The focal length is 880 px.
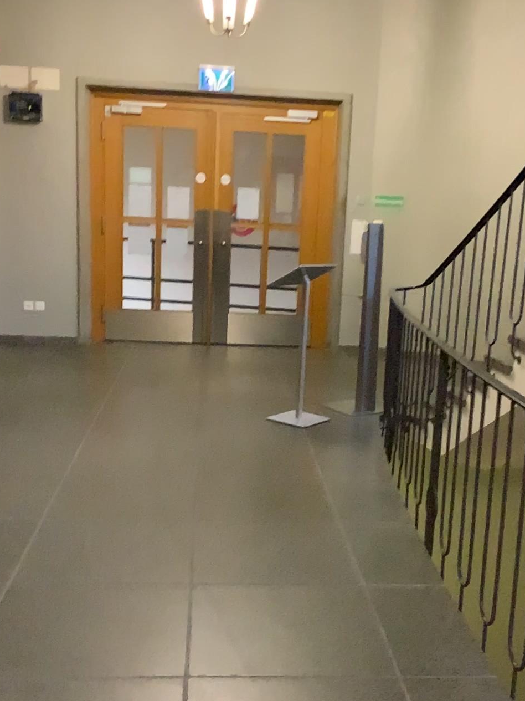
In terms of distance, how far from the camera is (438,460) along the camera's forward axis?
3.85m

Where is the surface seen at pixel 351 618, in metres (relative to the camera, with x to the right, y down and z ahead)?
(0.32, 0.97, 3.15)

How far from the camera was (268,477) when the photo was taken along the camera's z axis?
4622 millimetres

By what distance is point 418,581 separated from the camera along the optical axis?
350cm

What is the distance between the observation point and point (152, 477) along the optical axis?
14.8 ft

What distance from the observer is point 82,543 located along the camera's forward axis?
3.69 metres

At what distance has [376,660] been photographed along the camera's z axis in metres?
2.86

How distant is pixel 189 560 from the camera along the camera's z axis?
11.8ft

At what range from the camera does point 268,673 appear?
2.76 m

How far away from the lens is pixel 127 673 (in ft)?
8.95
